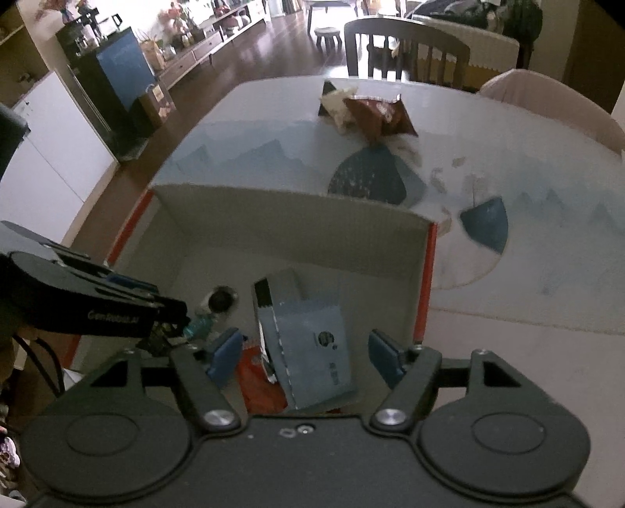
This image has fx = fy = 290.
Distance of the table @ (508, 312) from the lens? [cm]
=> 25.1 centimetres
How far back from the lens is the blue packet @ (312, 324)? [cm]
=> 20.4 centimetres
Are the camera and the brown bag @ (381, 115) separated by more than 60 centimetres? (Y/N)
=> N
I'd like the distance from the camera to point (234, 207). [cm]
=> 26.0 centimetres
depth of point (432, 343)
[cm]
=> 25.3 centimetres
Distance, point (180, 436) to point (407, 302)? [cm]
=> 24.7 centimetres
